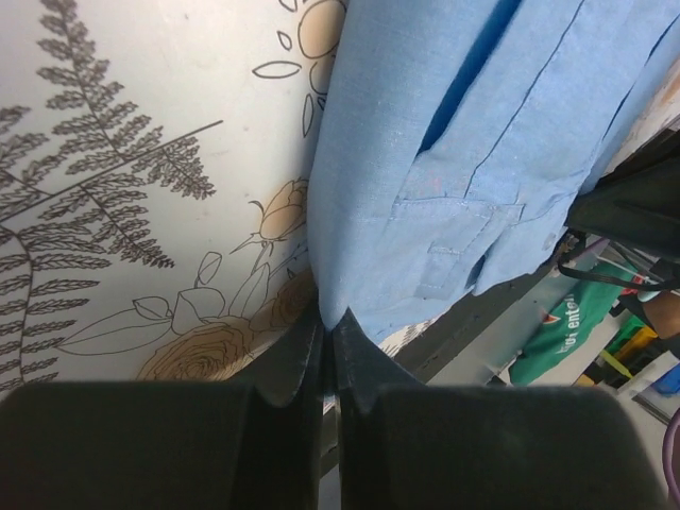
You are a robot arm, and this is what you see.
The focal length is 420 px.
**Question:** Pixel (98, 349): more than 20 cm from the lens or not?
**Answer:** no

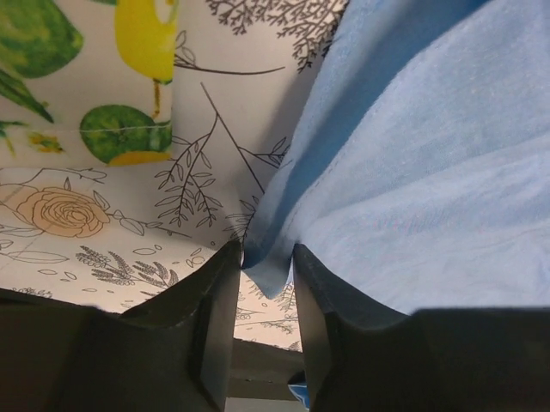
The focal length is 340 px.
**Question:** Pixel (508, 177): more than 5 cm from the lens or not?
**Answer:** yes

